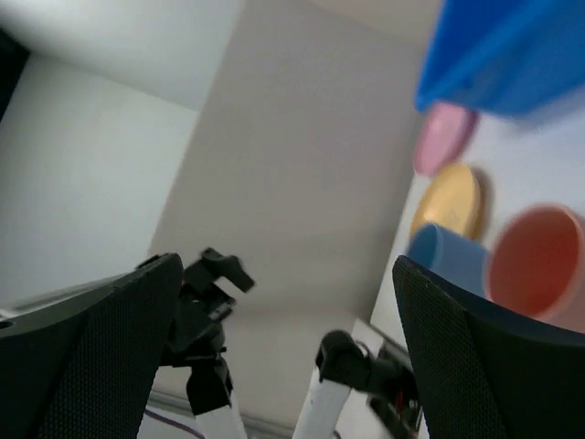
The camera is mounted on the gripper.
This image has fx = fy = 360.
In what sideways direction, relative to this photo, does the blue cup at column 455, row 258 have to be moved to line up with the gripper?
left
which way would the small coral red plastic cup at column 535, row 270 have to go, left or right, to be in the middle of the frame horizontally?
left
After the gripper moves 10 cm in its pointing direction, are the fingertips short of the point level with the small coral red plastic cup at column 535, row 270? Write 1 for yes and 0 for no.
0
